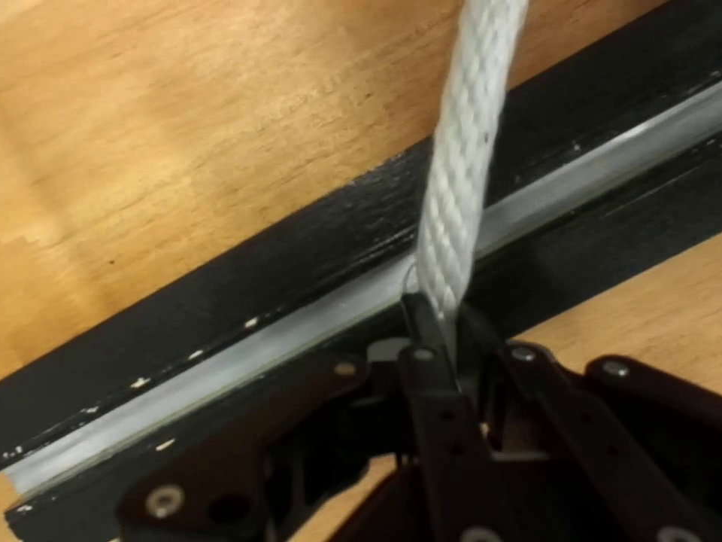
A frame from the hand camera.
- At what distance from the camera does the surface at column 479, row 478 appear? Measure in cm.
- 8.0 cm
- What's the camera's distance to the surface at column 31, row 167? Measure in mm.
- 228 mm
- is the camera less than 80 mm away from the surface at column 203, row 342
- no
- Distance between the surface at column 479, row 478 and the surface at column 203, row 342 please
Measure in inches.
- 4.7 in
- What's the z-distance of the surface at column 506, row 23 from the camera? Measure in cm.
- 14.6 cm
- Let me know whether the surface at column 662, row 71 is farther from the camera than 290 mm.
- no
